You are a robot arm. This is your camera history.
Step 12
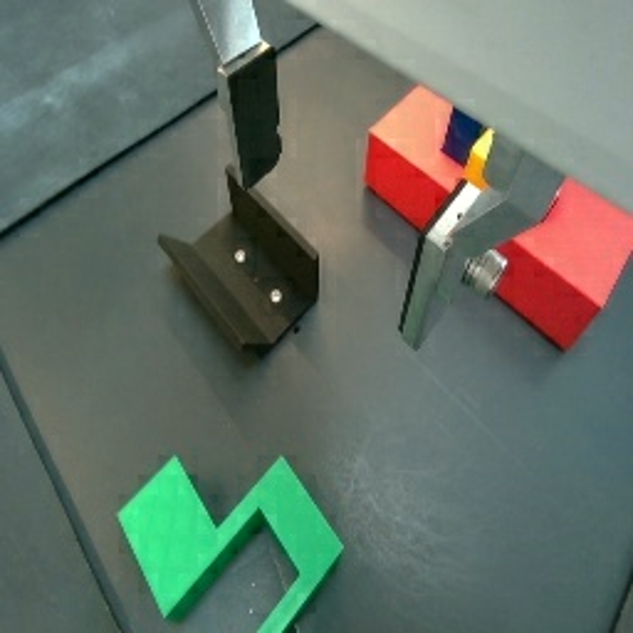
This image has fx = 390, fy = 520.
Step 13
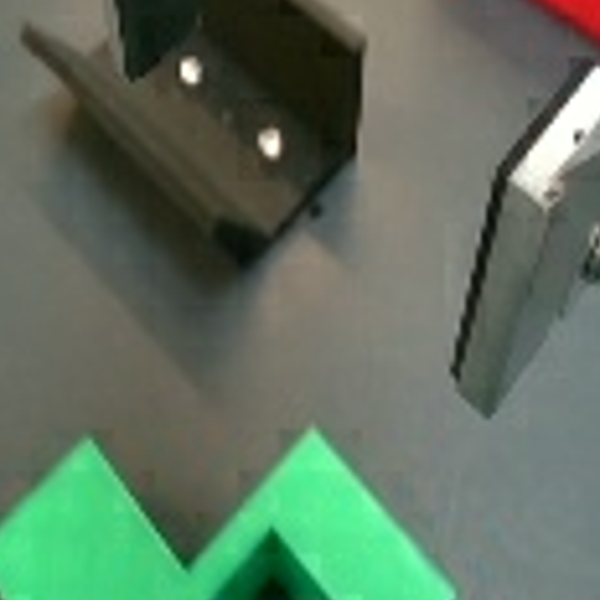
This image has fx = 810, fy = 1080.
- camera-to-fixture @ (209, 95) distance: 0.372 meters
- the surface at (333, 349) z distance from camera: 0.317 meters
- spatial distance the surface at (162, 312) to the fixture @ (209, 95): 0.089 meters
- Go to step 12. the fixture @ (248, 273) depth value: 0.366 meters
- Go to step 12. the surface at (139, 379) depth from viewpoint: 0.326 meters
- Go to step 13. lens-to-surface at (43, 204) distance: 0.350 meters
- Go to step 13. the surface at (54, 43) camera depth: 0.348 meters
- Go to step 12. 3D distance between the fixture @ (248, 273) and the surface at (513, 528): 0.266 meters
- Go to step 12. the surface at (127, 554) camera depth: 0.269 meters
